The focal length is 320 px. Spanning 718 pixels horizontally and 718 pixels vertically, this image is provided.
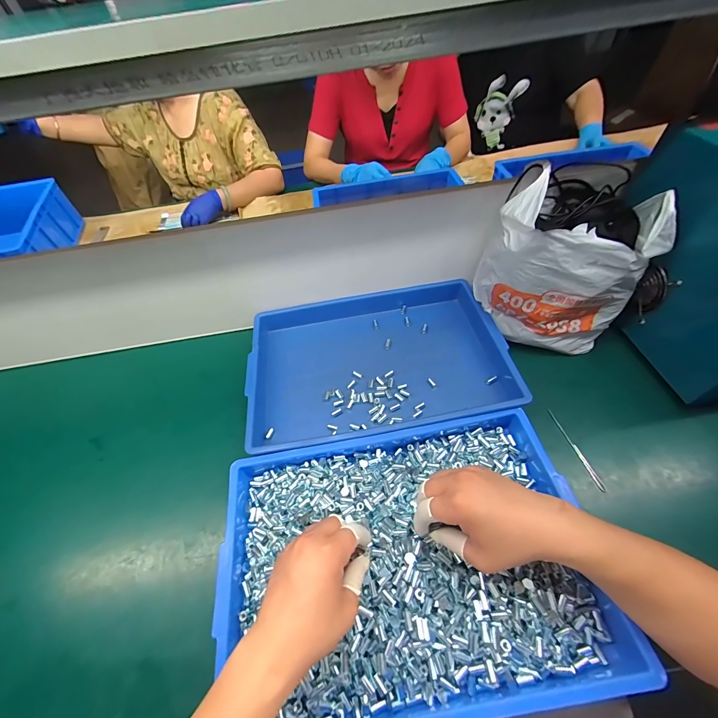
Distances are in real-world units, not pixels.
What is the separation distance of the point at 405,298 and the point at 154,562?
22.89 inches

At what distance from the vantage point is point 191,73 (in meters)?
0.27

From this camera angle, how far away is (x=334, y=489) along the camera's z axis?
1.372 feet

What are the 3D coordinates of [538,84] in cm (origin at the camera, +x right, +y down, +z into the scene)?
(63.7, -97.6, 112.2)

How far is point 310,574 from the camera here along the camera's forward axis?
0.28 m

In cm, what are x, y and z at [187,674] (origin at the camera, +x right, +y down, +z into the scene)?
(-19.3, 35.5, 35.4)

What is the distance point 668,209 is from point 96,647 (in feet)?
2.94

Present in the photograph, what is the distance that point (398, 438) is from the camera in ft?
1.55

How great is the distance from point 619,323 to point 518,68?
1.11 metres

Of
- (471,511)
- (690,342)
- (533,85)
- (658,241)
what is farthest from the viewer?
(533,85)

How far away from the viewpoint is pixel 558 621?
0.33 meters

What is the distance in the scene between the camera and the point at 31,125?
0.97m

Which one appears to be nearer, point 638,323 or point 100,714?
point 100,714

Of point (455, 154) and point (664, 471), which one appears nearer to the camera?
point (664, 471)

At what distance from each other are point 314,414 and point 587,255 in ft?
1.49

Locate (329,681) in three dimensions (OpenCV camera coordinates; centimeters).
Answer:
(-3.0, 32.7, 32.0)

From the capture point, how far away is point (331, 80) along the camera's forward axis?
0.92 metres

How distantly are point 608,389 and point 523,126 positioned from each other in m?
1.24

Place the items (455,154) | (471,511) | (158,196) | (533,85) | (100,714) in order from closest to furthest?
(471,511) < (100,714) < (455,154) < (533,85) < (158,196)

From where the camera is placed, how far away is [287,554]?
11.68 inches

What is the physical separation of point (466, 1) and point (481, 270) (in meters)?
0.32

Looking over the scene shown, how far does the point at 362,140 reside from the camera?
101.5cm

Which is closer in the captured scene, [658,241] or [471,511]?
[471,511]
